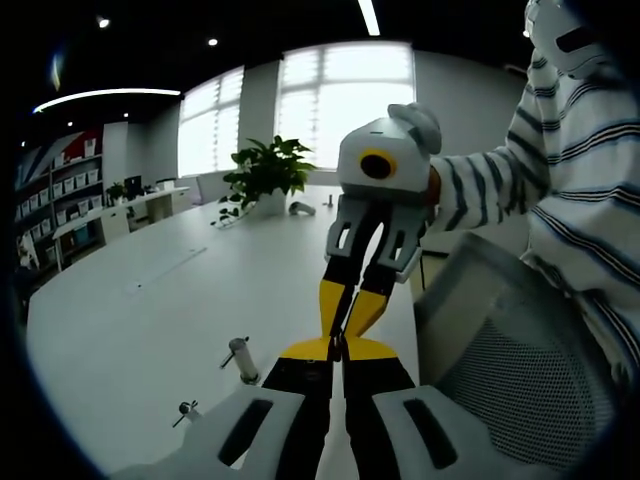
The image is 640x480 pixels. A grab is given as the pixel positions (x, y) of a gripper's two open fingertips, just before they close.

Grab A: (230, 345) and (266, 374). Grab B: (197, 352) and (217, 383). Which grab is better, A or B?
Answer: A

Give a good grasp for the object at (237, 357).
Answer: [[224, 353], [265, 368]]

